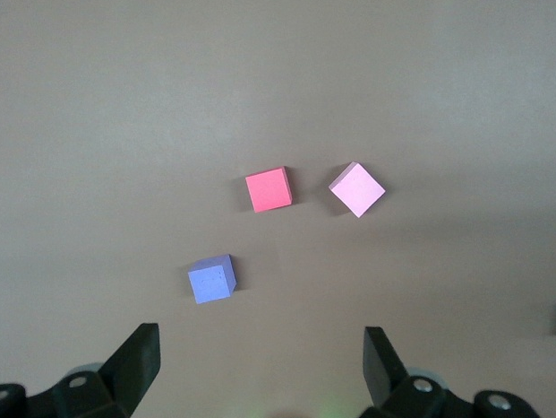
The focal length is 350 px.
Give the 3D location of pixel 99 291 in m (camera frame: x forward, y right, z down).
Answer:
(0.673, -0.345, 0.161)

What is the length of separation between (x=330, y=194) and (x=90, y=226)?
44.8 centimetres

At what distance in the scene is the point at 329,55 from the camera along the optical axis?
57.0 centimetres

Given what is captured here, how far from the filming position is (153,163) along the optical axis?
2.035 feet

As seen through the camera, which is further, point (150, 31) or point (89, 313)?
point (89, 313)

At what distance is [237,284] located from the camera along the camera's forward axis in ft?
2.144

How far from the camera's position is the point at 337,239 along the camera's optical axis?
2.053 ft

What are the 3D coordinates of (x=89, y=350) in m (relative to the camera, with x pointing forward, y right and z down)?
(0.698, -0.380, 0.285)

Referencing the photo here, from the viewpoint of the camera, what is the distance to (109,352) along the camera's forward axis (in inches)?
27.39

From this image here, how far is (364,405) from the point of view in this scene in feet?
2.248

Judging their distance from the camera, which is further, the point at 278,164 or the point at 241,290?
the point at 241,290

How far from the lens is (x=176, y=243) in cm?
64.6

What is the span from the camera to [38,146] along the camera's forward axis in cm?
62.7

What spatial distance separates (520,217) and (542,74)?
23.7 centimetres

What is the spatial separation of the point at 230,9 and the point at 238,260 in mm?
427

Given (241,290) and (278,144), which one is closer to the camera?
(278,144)

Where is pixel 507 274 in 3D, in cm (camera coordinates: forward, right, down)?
(61.8, 41.8, 12.0)

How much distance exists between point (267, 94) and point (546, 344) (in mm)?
692

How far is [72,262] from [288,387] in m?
0.488

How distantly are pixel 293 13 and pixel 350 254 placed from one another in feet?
1.374

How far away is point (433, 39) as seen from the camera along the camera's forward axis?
55.5 cm
